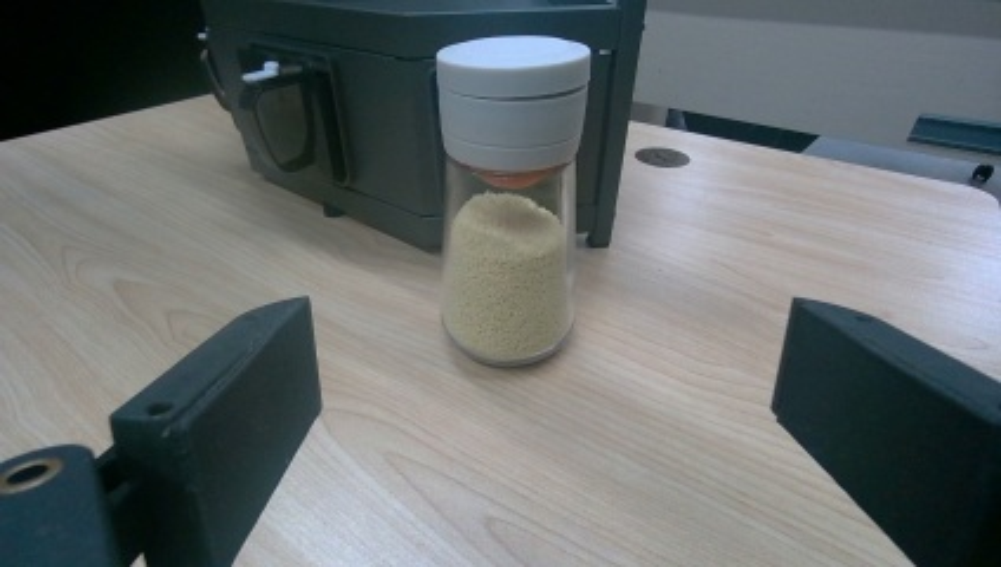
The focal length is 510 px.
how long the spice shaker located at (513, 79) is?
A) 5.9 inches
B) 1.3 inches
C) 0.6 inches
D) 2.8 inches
A
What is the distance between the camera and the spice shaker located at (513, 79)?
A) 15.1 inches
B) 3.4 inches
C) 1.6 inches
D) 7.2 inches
D
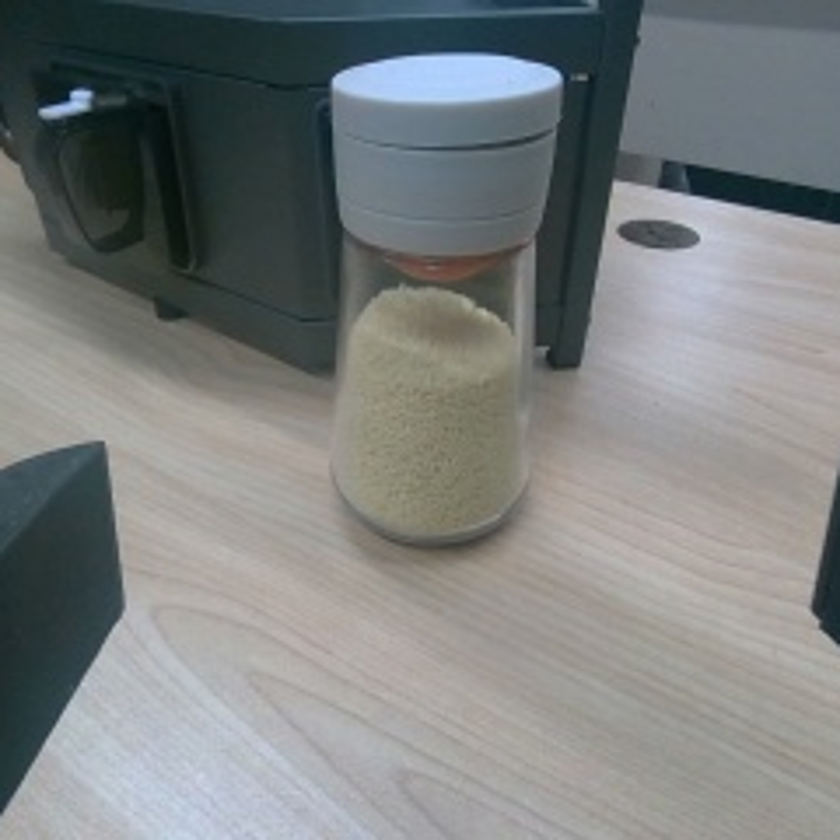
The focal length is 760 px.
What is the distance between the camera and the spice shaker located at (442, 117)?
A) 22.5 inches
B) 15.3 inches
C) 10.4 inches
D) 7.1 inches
D
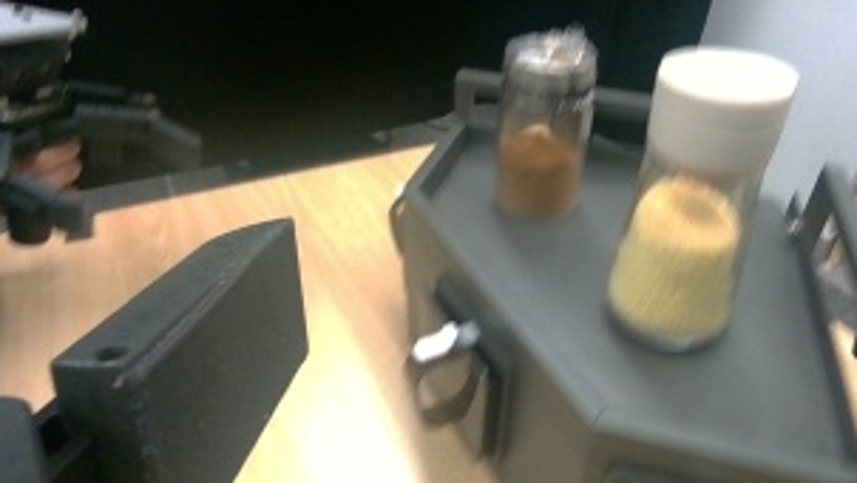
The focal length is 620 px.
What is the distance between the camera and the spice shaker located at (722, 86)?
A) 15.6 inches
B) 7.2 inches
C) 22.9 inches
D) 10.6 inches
D
